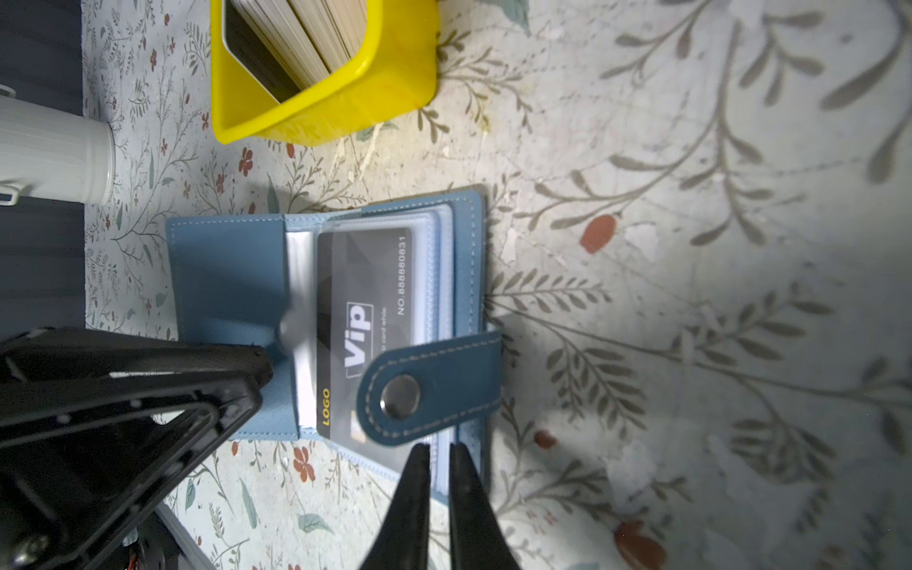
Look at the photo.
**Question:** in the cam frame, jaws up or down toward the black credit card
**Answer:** up

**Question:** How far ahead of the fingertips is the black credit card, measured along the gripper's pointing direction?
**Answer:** about 46 mm

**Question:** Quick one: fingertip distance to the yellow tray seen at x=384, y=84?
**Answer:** about 109 mm

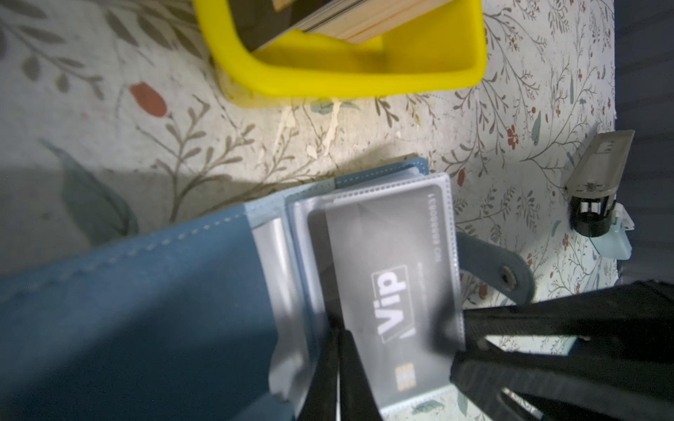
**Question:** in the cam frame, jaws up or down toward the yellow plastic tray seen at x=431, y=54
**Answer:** up

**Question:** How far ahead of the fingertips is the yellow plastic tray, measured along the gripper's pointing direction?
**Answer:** about 49 mm

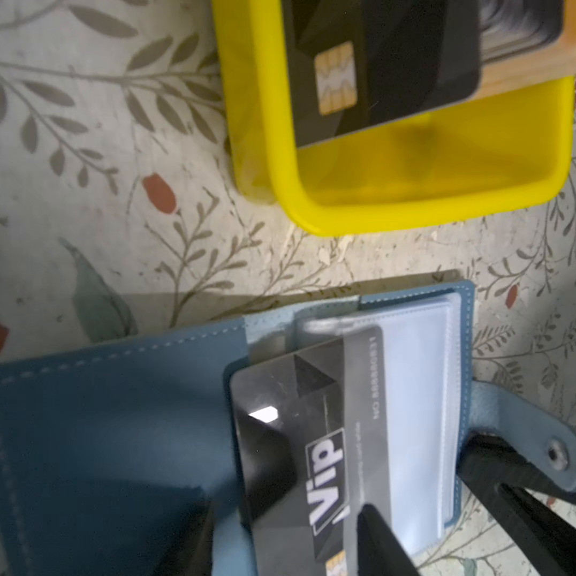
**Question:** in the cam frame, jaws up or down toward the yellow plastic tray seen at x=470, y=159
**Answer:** up

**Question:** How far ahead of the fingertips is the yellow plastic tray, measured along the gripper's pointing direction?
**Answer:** about 64 mm

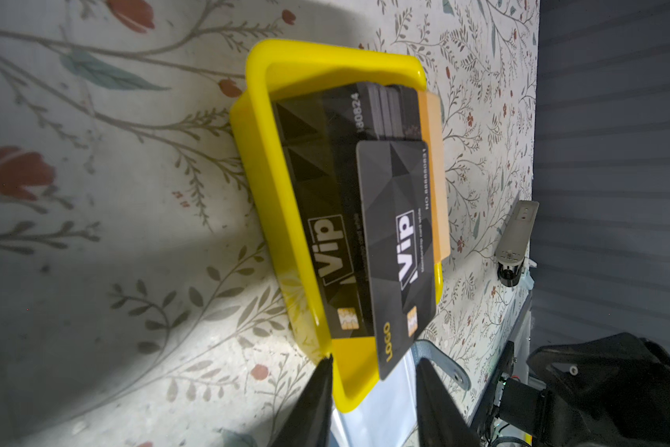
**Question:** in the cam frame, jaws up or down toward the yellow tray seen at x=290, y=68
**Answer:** up

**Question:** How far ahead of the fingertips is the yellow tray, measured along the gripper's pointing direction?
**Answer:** about 31 mm

